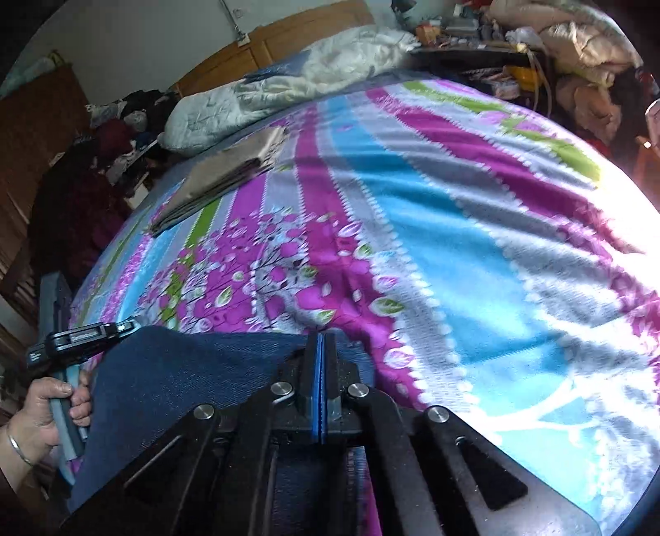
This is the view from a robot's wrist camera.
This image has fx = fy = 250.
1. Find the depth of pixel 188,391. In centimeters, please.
13.3 cm.
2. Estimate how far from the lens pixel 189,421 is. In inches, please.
2.4 in.
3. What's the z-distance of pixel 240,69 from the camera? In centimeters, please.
118.6 cm.
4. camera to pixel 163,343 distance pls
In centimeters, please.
16.8 cm.
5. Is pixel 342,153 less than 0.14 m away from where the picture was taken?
No.
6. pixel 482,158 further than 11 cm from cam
Yes.
